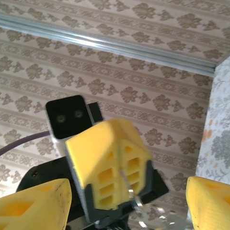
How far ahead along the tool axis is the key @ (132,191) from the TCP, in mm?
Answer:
The key @ (132,191) is 24 mm ahead.
